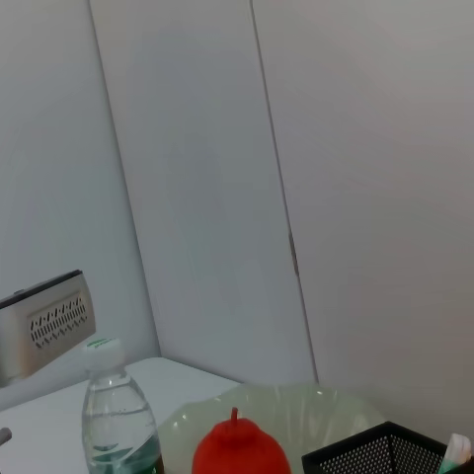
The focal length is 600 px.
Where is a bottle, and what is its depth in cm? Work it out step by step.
Location: (116, 420)
Opposite edges: (83, 406), (149, 406)
Size in the image = 149 - 83 = 66 px
True size ≈ 5.2 cm
Distance = focal length * true size / size in the image = 600 * 5.2 / 66 = 47.3 cm
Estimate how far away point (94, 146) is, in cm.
98.2
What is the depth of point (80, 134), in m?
0.969
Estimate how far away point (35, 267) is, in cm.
93.8
